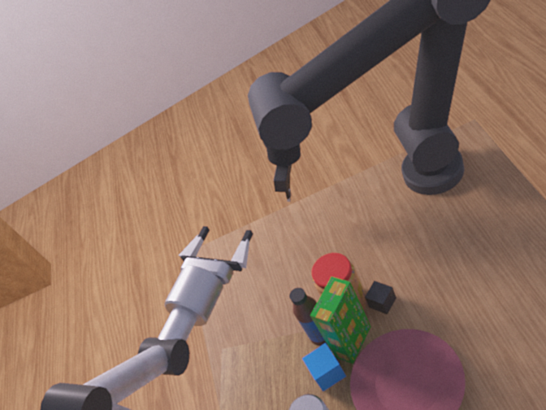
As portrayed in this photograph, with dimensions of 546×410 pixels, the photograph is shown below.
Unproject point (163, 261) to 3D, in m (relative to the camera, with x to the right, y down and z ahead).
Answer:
(-0.482, 0.249, 2.623)

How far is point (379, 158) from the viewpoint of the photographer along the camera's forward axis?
8.432 ft

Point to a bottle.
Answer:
[303,314]

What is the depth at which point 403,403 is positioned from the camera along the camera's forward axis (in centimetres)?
103.3

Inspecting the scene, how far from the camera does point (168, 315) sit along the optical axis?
7.937 feet

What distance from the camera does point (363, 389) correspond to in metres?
1.066

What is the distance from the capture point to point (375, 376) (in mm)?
1081

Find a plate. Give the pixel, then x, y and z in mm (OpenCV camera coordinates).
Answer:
[407,373], at (242, 303, 1063)

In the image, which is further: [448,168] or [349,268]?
[448,168]

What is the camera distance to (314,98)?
108.8cm

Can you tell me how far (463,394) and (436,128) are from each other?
1.689 feet

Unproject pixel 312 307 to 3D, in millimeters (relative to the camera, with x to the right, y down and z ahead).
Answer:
(72, 188, 1086)

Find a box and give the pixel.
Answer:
(341, 320)

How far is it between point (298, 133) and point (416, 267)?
1.209ft

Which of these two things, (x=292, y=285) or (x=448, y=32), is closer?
(x=448, y=32)

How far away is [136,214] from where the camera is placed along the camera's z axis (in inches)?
113.88

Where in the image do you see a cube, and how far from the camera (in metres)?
[380,297], 1.140 metres

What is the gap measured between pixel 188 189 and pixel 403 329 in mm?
1912

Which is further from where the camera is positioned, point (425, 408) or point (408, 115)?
point (408, 115)

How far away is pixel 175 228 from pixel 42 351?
76.4 cm

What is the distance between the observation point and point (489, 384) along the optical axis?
1.006 m
